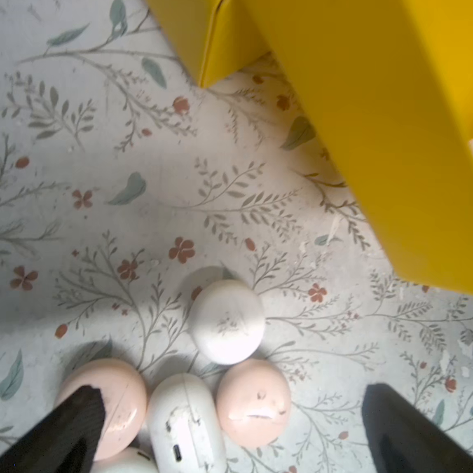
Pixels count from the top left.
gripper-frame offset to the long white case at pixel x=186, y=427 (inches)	1.0 left, then 2.7 down, then 1.3 forward
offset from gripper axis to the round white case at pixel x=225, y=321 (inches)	0.1 left, then 1.1 down
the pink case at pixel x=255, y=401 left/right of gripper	right
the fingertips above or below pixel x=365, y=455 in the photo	above
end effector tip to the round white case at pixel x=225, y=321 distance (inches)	2.9
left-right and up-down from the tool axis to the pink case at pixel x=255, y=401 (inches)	0.6 right, then 2.8 down
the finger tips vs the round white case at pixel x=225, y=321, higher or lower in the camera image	lower
